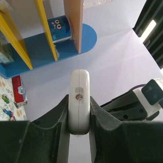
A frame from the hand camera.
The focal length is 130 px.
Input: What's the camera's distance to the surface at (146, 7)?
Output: The camera is 239.7 cm from the surface at (146, 7).
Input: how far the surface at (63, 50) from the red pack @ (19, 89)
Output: Roughly 31.6 cm in a straight line.
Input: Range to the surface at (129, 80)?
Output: The depth is 91.9 cm.
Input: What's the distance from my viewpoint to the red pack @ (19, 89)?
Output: I'd estimate 72.2 cm.
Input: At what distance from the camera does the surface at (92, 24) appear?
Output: About 90.0 cm.
